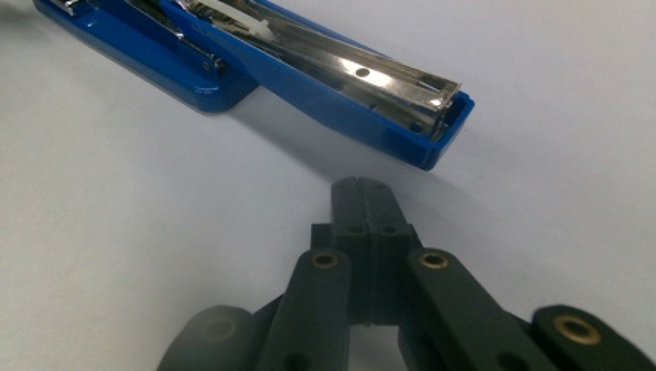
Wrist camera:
depth of pixel <181, 283>
A rough figure will do. Spell it out. ten centimetres
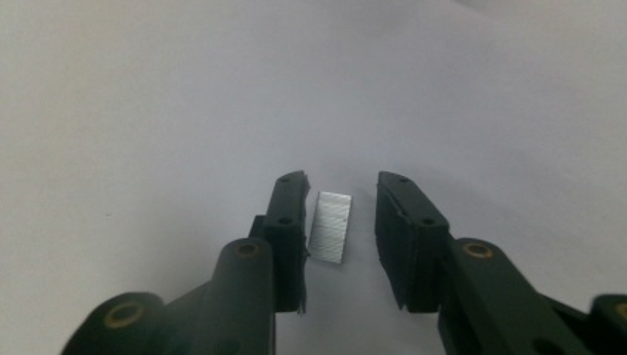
depth of pixel <256, 323>
A rough figure will do. Spell it out. five centimetres
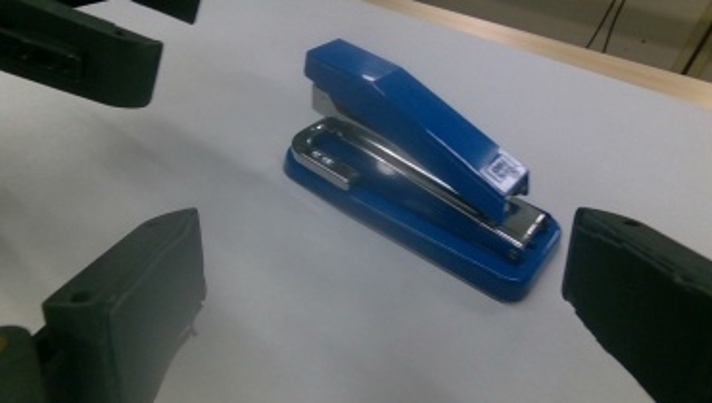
depth of pixel <672, 256>
A rough figure will do. Spell it out. seven centimetres
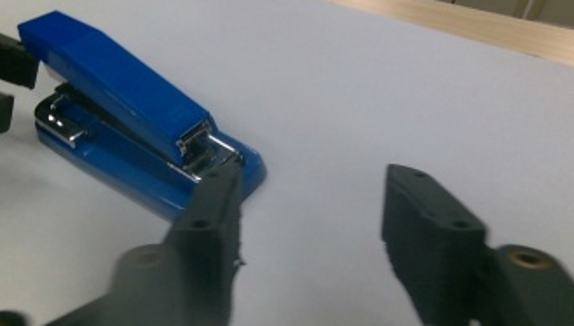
depth of pixel <377, 262>
A rough figure will do. Spell it out. fifteen centimetres
